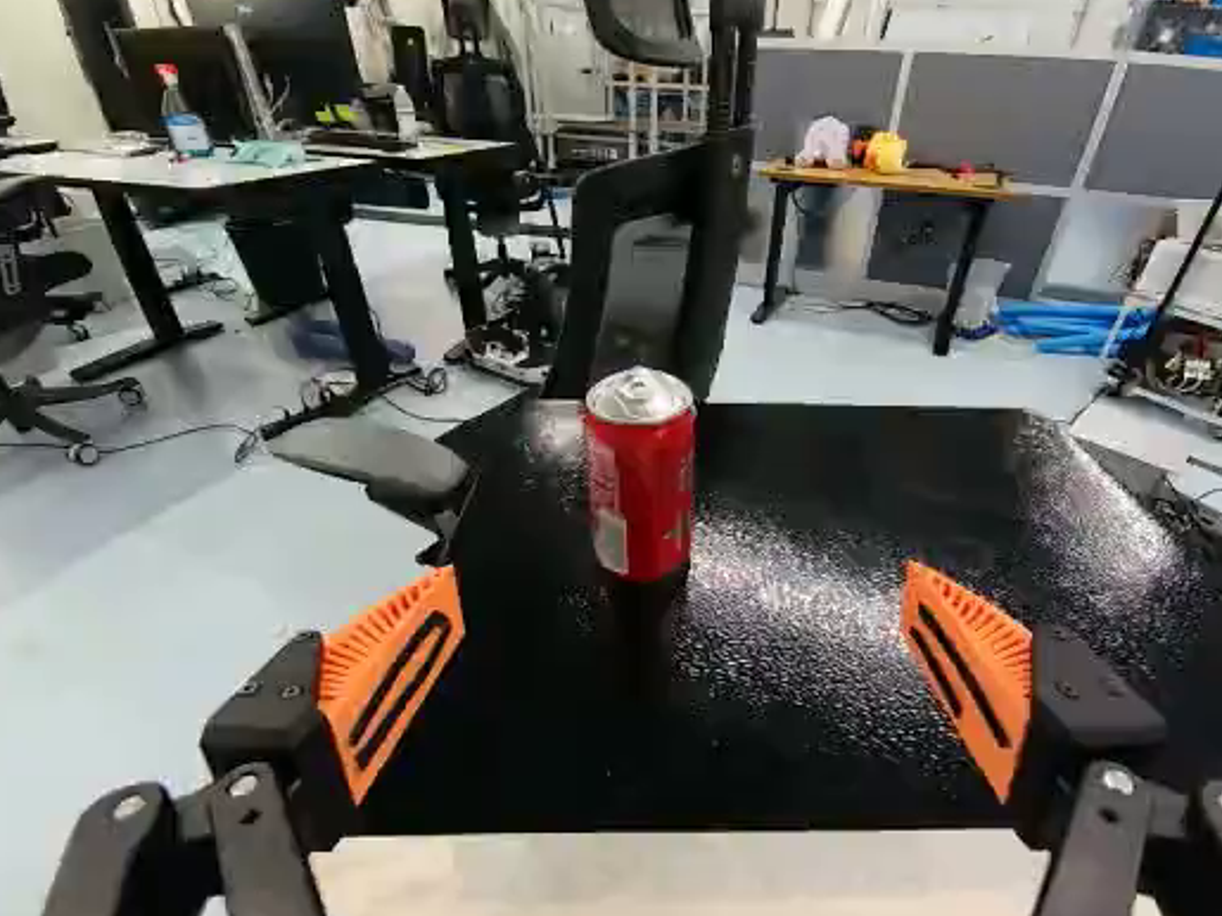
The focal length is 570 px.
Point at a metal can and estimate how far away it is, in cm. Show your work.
Position in the image: (641, 494)
Endpoints: (639, 366), (639, 580)
Span in the image = 580 - 366 = 214 px
Physical span ≈ 11.5 cm
Distance = focal length * physical span / span in the image = 570 * 11.5 / 214 = 30.6 cm
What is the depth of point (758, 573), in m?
0.336
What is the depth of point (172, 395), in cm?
210.6
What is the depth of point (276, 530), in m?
1.499
